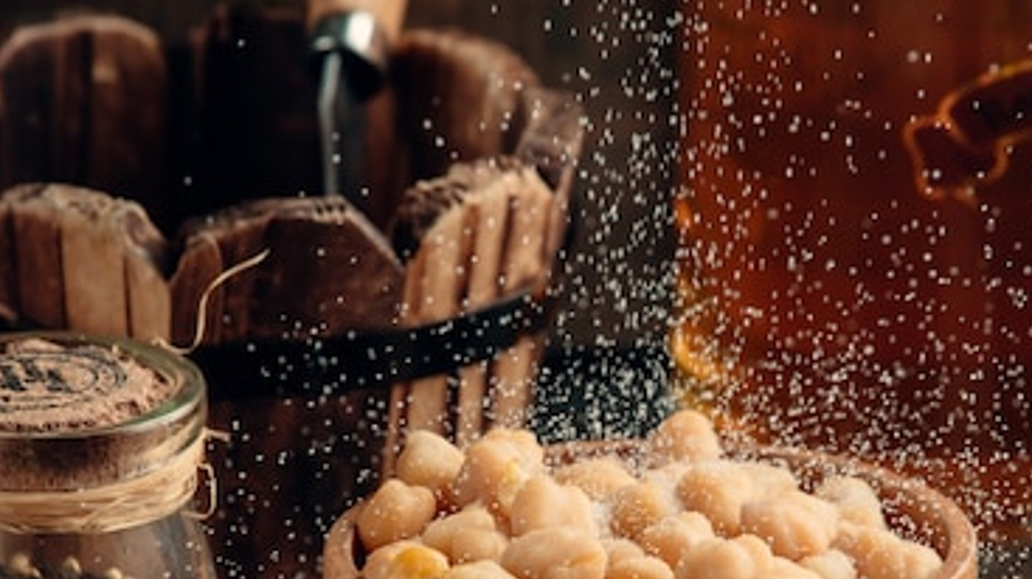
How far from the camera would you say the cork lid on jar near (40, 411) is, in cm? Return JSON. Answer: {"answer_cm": 69.2}
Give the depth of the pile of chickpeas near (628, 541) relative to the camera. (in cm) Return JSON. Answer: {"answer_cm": 69.2}
